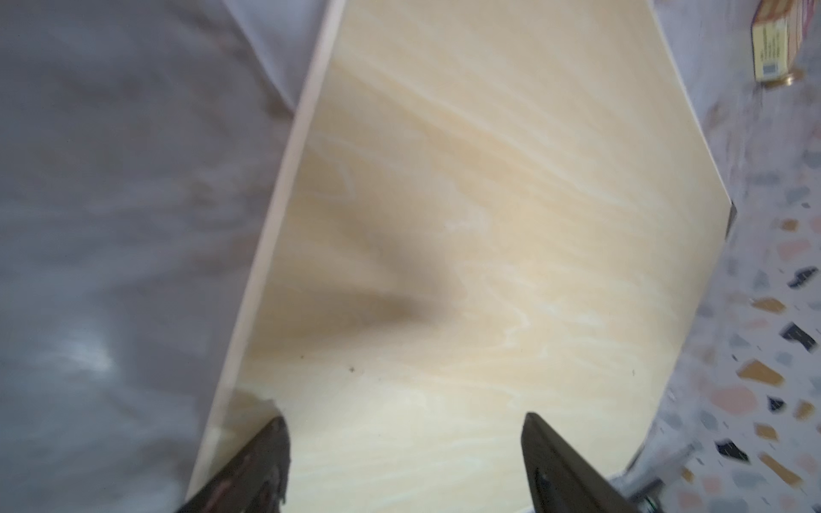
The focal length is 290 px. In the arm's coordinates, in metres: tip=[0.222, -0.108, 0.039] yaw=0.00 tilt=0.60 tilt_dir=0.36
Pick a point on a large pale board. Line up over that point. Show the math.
Large pale board: at (503, 232)
Spot straight below the gripper: (372, 381)
Error right in the picture ≈ 0.066 m
Error up in the picture ≈ 0.051 m
Picture right, in the arm's axes = (cos(yaw), sin(yaw)) = (cos(0.00), sin(0.00)) = (1.000, 0.000)
Picture up, in the arm's axes = (-sin(yaw), cos(yaw)) = (0.000, 1.000)
Move = error right × picture right + error up × picture up = 0.066 × (1.000, 0.000) + 0.051 × (0.000, 1.000) = (0.066, 0.051) m
Target = tip + move = (0.222, -0.108) + (0.066, 0.051) = (0.288, -0.057) m
Distance to move = √(0.066² + 0.051²) = 0.083 m
Lined up before moving (within 0.02 m)? 0.083 ≥ 0.02, so no
